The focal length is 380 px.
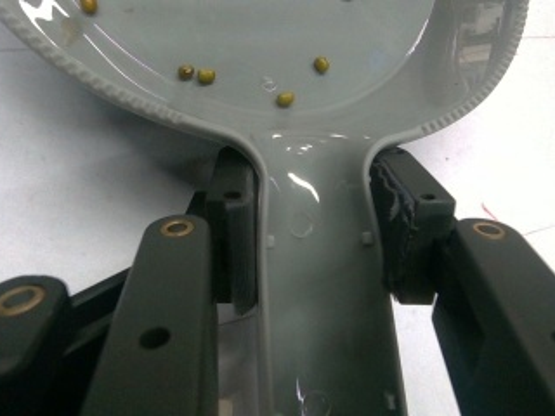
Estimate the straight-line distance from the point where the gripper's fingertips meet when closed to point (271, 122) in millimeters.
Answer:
22

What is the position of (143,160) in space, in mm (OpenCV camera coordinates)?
(-41, -14, 115)

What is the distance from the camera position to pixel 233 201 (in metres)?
0.069

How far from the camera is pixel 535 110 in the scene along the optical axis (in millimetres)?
170

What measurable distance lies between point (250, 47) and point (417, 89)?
5.0 centimetres

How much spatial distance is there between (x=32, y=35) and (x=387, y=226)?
80 mm

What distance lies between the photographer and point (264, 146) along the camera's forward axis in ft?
0.306

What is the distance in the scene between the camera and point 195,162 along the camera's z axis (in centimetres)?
11.9

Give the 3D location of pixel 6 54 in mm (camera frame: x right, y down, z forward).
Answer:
(-80, -45, 112)

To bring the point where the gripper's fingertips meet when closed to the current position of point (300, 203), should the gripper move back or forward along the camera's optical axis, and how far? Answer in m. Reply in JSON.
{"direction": "back", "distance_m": 0.021}

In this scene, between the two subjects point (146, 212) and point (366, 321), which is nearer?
point (366, 321)

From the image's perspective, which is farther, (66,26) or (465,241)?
(66,26)

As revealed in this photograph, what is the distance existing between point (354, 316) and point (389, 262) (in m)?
0.013

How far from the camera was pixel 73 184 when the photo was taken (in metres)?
0.107

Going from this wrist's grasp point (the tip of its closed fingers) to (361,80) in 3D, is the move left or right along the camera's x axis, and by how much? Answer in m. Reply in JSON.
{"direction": "right", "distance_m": 0.019}

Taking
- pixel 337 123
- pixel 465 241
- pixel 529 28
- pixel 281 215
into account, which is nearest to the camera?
pixel 465 241

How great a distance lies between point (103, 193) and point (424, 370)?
11.3cm

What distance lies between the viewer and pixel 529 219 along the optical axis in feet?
0.492

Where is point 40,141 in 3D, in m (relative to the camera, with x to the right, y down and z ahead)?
(-0.067, -0.019, 0.108)

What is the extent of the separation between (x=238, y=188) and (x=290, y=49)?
0.061 m

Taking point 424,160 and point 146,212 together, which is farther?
point 424,160

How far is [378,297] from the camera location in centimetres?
7.8

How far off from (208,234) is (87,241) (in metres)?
0.056

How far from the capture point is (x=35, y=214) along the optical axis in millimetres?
102

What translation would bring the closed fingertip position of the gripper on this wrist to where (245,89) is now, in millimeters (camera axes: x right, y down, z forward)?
(-17, -30, 2)

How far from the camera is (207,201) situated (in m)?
0.071

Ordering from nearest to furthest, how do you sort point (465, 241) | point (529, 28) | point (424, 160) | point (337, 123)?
1. point (465, 241)
2. point (337, 123)
3. point (424, 160)
4. point (529, 28)
